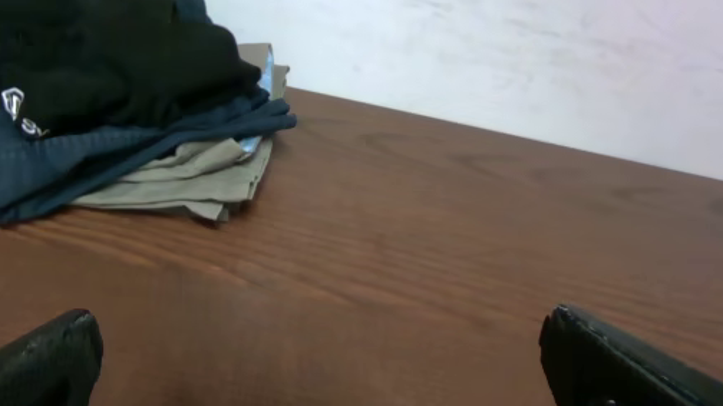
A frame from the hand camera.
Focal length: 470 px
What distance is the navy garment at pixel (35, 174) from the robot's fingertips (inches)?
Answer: 10.9
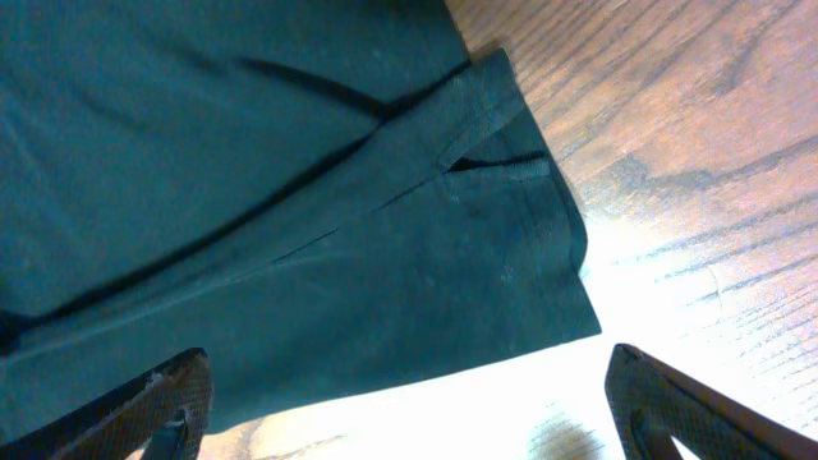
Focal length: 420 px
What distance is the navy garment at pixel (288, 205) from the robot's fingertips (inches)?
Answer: 6.4
